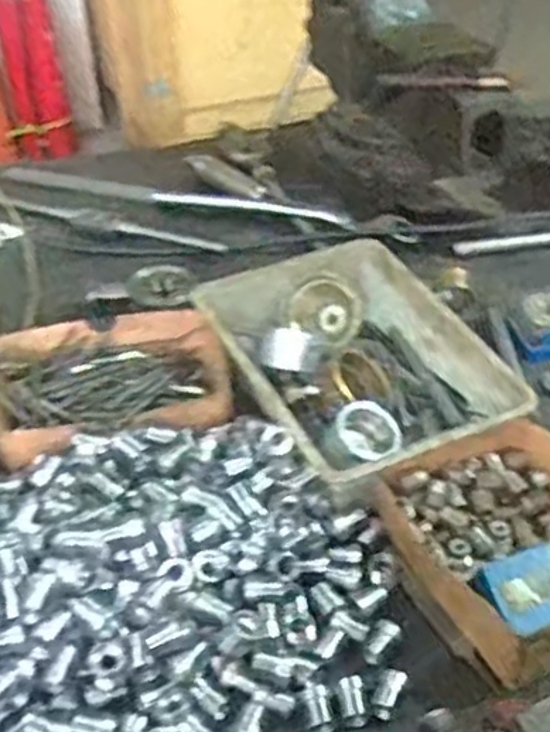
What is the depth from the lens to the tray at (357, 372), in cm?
69.9
